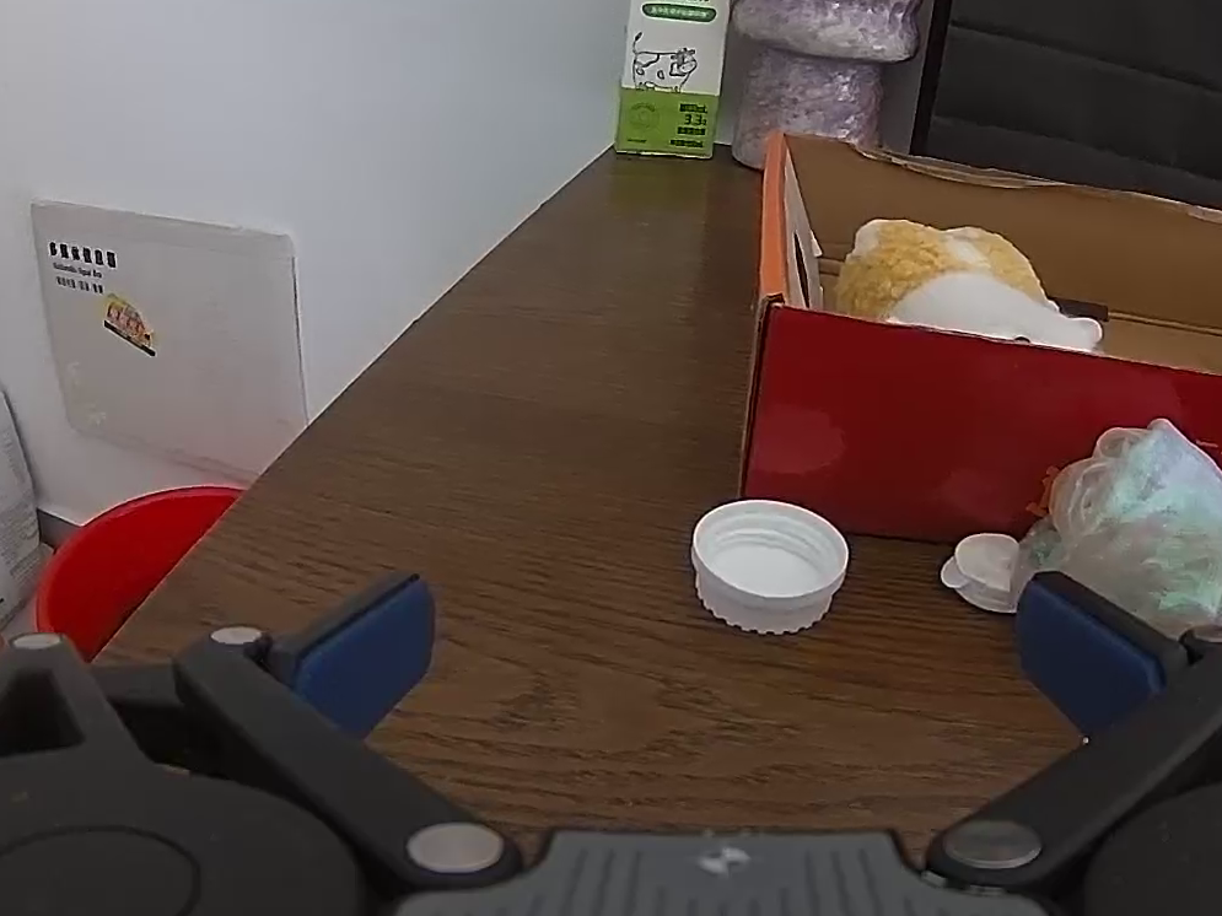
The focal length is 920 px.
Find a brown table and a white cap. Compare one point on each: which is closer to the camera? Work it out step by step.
Brown table: at (515, 393), depth ≈ 32.9 cm
White cap: at (769, 565), depth ≈ 23.2 cm
Comparison: 23.2 < 32.9
Answer: white cap
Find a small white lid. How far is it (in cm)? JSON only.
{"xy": [984, 571], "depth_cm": 24.8}
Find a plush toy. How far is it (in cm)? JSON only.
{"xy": [951, 283], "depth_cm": 32.9}
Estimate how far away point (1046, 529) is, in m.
0.237
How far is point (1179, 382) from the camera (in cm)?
23.9
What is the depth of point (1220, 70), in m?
0.557
